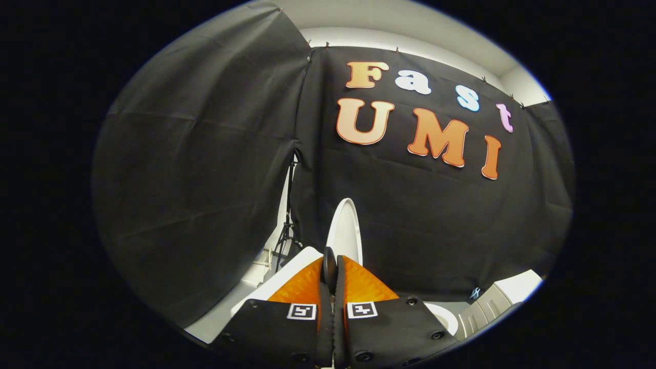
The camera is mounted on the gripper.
The depth of the surface at x=459, y=156 is 0.775 meters.
Judging by eye, the surface at x=431, y=166 is 0.837 meters from the camera.
Of the pair the surface at x=432, y=144 and the surface at x=304, y=194, the one farther out is the surface at x=304, y=194.
